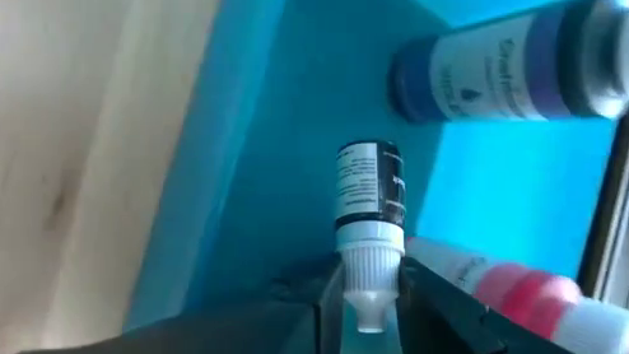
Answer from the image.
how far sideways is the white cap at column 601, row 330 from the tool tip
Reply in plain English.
Probably 2.1 in to the right.
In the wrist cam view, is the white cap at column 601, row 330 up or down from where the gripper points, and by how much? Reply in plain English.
Estimate: 0.3 in down.
